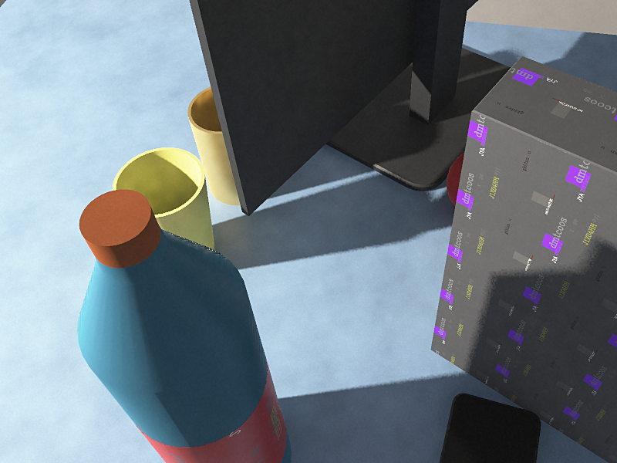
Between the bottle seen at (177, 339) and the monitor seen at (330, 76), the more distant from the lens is the monitor.
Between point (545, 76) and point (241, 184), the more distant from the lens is point (241, 184).
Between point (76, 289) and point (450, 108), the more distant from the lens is point (450, 108).
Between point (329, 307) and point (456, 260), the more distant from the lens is point (329, 307).
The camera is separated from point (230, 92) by 457 mm.
